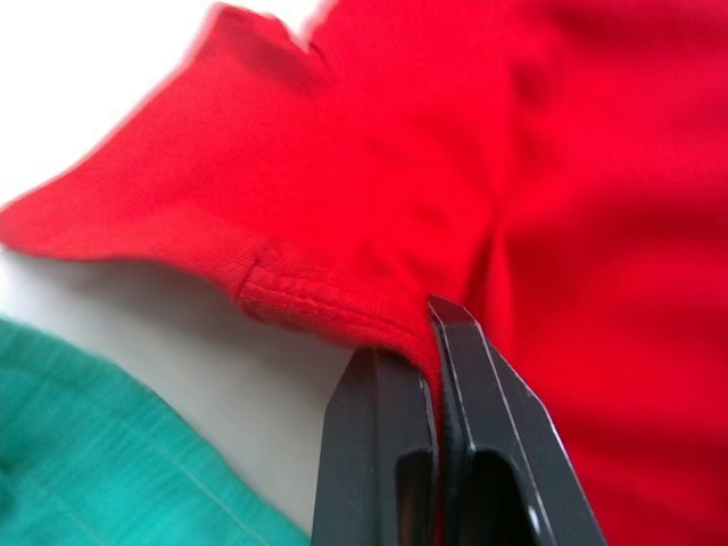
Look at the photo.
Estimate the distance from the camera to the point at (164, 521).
Approximately 9cm
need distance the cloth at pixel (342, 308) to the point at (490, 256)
Approximately 5cm
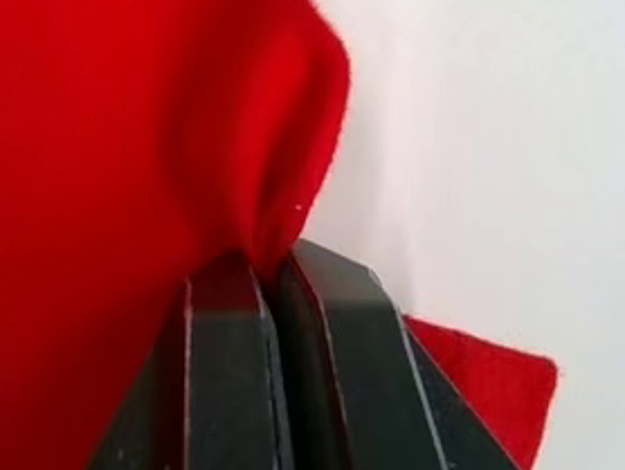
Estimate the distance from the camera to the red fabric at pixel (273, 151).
Approximately 10cm
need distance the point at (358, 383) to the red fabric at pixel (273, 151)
Approximately 4cm
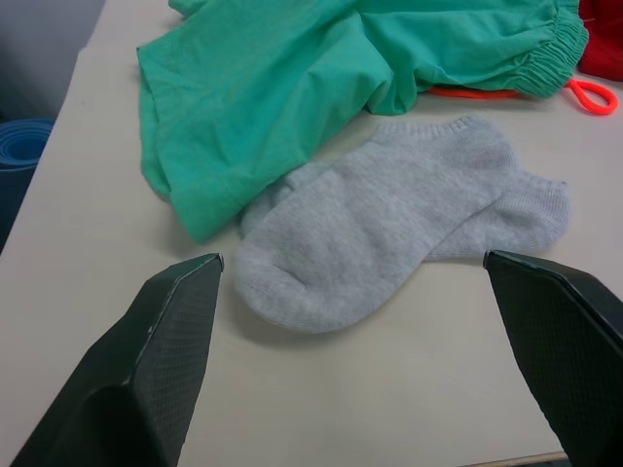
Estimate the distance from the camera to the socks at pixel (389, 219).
Approximately 19cm
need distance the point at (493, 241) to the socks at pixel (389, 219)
Approximately 5cm
